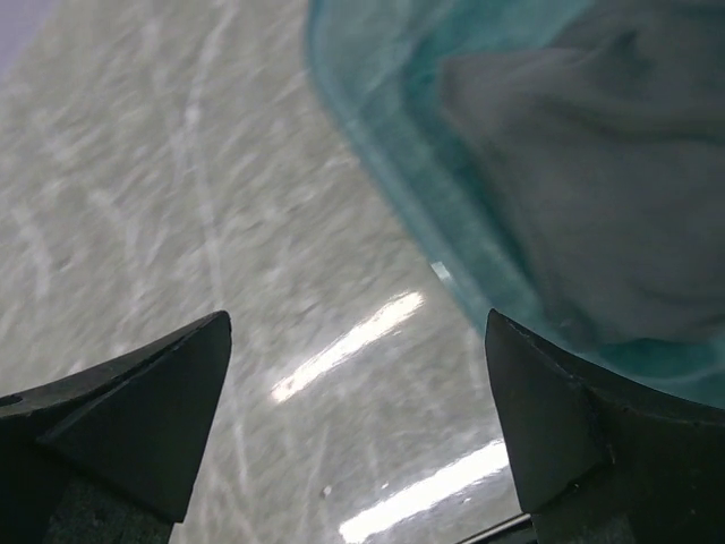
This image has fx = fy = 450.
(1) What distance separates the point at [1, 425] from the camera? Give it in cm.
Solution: 6.2
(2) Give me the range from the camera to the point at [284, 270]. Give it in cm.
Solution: 37.7
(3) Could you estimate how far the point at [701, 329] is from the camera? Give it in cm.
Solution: 24.2
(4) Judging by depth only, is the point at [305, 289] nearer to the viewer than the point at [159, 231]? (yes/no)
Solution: Yes
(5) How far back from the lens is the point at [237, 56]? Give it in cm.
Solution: 41.0
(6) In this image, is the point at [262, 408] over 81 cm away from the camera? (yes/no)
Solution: No
